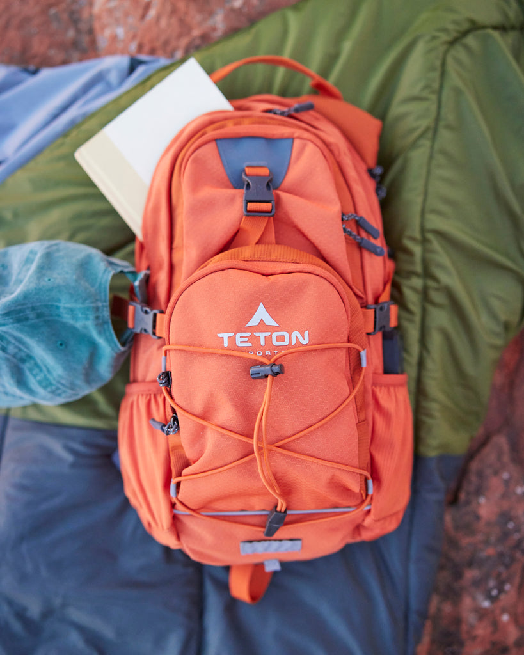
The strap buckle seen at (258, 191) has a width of 2.8 cm.
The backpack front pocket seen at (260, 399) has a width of 18.1 cm.
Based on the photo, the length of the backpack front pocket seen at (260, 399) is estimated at 25.8 cm.
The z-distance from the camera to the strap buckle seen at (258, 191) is 54.6 cm.
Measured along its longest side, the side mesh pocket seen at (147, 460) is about 16.7 cm.
